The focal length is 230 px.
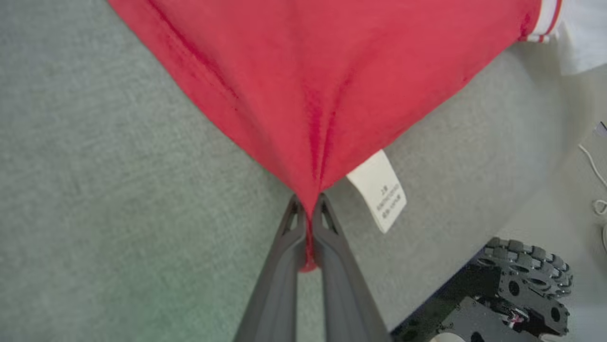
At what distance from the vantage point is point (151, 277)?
8.2 centimetres

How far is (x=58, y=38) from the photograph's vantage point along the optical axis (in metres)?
0.10

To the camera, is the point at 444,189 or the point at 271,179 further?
the point at 444,189

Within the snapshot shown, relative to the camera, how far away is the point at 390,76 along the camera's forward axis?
5.02 inches

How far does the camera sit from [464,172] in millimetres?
137

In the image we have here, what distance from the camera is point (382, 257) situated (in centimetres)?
11.3

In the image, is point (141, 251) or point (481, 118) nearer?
point (141, 251)

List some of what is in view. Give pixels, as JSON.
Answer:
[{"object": "care label", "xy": [377, 190]}]

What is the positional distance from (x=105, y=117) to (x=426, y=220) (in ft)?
0.51

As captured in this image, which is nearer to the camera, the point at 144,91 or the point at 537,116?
the point at 144,91

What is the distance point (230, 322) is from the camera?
0.09 meters

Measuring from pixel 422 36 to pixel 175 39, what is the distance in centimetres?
13.6

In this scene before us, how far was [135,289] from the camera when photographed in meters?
0.08

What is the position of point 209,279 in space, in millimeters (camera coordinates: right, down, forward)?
(-36, 45, 89)

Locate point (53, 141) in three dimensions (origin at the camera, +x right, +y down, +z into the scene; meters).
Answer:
(-0.095, -0.008, 0.084)

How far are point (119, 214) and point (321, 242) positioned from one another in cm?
7.4

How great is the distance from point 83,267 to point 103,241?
10 millimetres

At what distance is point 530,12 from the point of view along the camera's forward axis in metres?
0.17
